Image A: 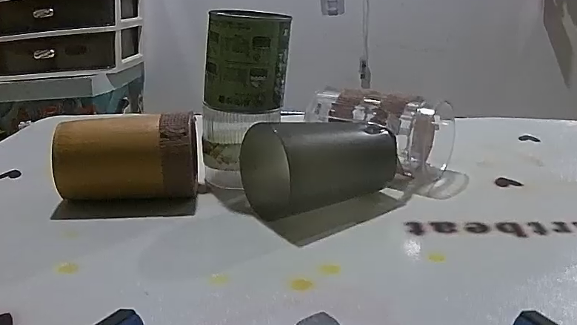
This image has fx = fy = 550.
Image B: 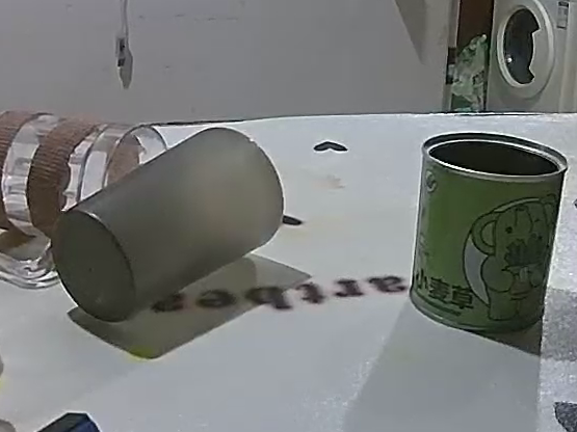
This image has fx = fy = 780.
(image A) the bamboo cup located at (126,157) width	7.2 centimeters
